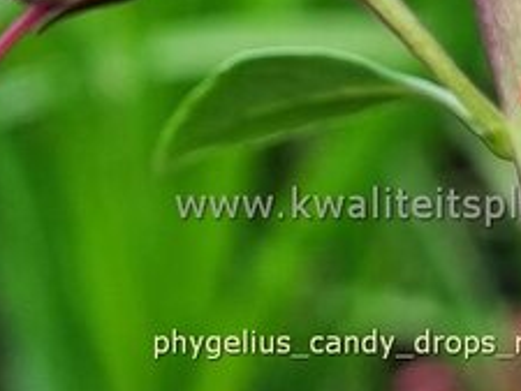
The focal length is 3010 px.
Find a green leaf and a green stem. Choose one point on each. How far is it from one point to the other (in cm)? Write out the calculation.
Green leaf: pixel (283, 100), depth ≈ 16.7 cm
Green stem: pixel (406, 26), depth ≈ 15.0 cm
Offset in the image plane ≈ 0.8 cm
Depth offset = 16.7 − 15.0 = 1.7 cm
Straight-line distance = √(offset in the image plane² + depth offset²) = √(0.8² + 1.7²) = 1.9 cm
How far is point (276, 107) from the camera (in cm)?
16.8
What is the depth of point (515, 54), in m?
0.148
